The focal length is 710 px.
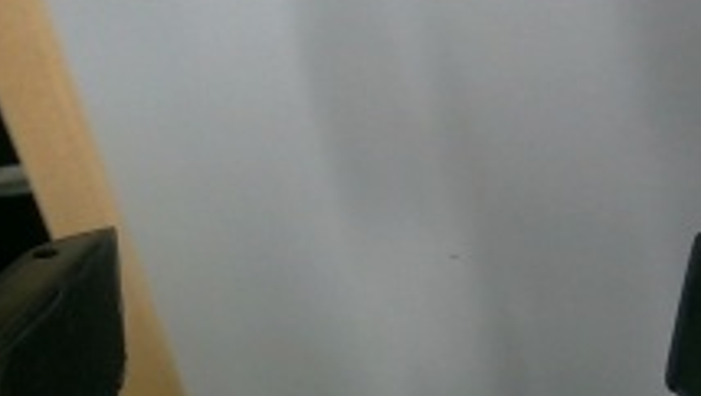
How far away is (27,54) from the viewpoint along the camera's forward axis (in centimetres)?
17.9

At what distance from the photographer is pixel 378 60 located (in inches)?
6.47

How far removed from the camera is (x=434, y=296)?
175 millimetres

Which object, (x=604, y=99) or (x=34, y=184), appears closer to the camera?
(x=604, y=99)

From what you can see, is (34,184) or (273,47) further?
(34,184)

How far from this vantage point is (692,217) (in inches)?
6.44

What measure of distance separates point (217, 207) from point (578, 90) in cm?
8.9

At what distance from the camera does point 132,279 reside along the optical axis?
18.5 cm

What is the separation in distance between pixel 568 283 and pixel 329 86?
0.240 ft

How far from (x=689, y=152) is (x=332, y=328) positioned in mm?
93

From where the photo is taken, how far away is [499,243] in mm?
170

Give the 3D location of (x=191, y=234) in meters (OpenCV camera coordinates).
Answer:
(-0.040, 0.009, 0.180)

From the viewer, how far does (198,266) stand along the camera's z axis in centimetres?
18.1

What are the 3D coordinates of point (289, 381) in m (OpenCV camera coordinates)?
(-0.016, 0.049, 0.186)

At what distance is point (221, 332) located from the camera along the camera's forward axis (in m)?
0.18

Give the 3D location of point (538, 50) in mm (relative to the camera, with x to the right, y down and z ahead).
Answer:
(41, -32, 160)

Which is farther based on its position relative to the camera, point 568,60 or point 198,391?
point 198,391

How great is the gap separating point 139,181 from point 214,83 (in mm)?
32

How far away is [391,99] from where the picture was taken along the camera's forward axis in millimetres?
166

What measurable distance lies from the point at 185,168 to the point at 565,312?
9.9 cm

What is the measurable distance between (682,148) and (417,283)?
0.07 m
